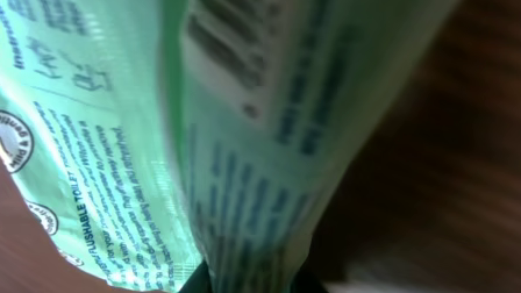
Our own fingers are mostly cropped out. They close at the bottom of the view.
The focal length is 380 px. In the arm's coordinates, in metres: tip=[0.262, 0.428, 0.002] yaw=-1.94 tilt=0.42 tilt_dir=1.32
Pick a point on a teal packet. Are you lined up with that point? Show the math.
Teal packet: at (176, 69)
Where the gripper would land: (258, 283)
Error right in the picture ≈ -0.028 m
Error up in the picture ≈ 0.048 m
Picture right, in the arm's axes = (cos(yaw), sin(yaw)) = (cos(-1.94), sin(-1.94)) = (-0.361, -0.933)
Picture up, in the arm's axes = (-sin(yaw), cos(yaw)) = (0.933, -0.361)
Move = error right × picture right + error up × picture up = -0.028 × (-0.361, -0.933) + 0.048 × (0.933, -0.361) = (0.055, 0.009) m
New position = tip + move = (0.262, 0.428) + (0.055, 0.009) = (0.317, 0.437) m
Distance to move = √(0.055² + 0.009²) = 0.056 m
Lined up (within 0.02 m)? 0.056 ≥ 0.02, so no
